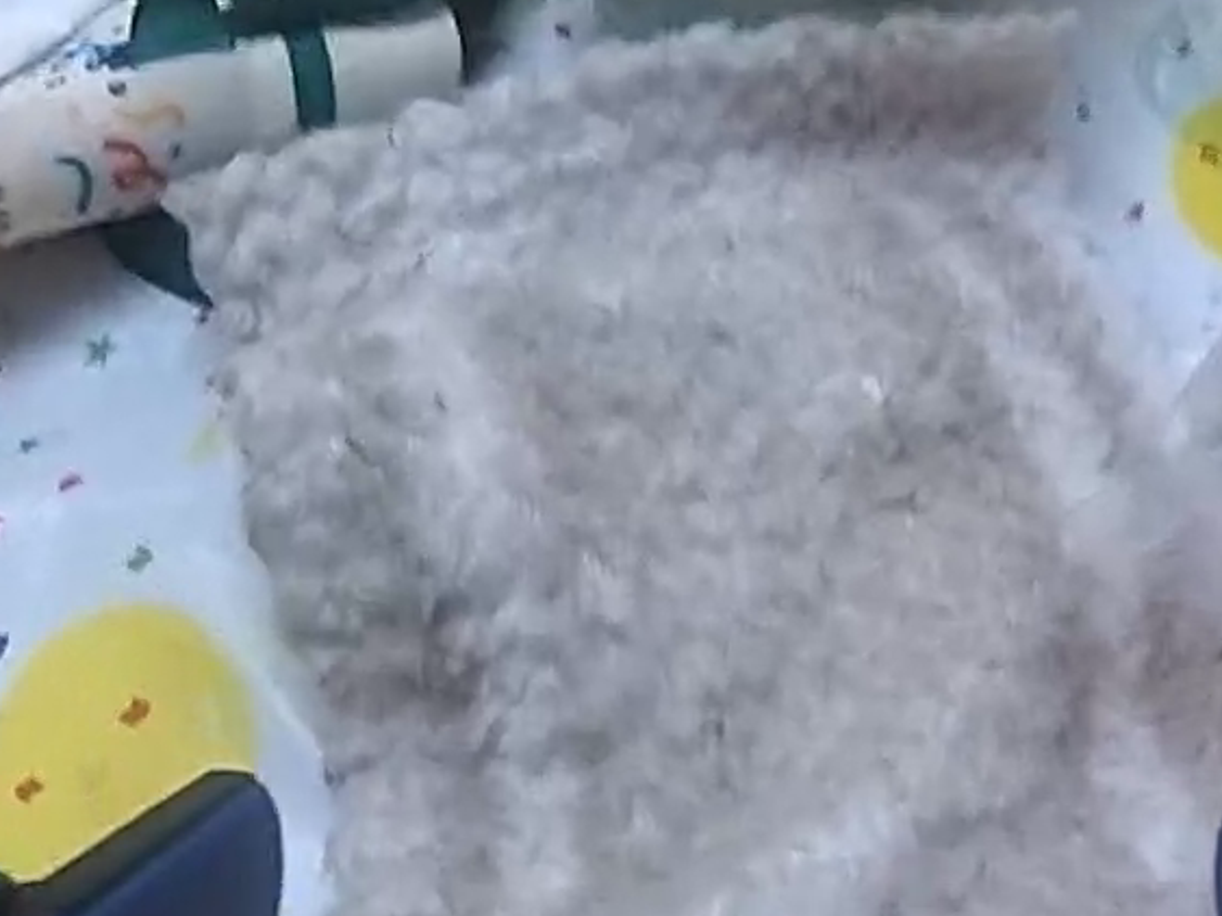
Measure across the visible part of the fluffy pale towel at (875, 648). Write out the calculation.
Actual size ≈ 10.1 cm
Edge pixels: (317, 716), (1188, 610)
Apparent size = √((1188 − 317)² + (716 − 610)²) = 877 px
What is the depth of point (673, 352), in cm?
19.3
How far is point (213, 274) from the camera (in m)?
0.208
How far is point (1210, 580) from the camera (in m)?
0.186
